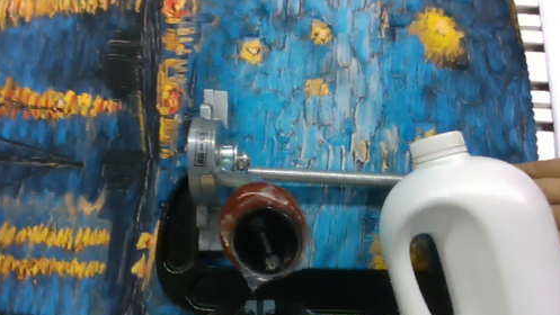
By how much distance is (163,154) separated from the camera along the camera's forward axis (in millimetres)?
491

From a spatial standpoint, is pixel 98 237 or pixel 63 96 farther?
pixel 63 96

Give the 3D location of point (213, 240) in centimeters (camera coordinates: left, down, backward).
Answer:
(5.8, 7.2, -43.9)

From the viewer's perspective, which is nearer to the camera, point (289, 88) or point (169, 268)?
point (169, 268)

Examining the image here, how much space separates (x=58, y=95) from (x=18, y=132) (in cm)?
5.2

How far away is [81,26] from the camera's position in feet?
1.714

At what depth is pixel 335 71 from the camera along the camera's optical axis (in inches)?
19.85

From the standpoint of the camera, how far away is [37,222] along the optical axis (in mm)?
477

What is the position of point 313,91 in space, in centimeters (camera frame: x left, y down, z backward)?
(-3.3, -6.5, -50.3)

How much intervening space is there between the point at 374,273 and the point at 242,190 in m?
0.251

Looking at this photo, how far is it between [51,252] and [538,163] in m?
0.445

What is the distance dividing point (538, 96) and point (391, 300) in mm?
243

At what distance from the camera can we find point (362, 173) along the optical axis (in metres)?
0.462

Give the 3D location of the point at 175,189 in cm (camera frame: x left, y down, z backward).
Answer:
(9.7, 3.0, -46.8)

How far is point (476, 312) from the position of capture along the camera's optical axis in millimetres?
369

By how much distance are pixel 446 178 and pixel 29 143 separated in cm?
38.6

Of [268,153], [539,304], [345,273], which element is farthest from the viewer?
[268,153]

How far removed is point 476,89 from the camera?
1.635 ft

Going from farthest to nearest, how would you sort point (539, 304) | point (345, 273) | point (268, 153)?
point (268, 153) > point (345, 273) > point (539, 304)

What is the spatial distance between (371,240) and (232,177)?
0.146 meters

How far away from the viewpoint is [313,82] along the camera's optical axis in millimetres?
505

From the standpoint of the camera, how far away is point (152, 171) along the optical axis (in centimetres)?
48.7

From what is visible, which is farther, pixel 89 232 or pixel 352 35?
pixel 352 35
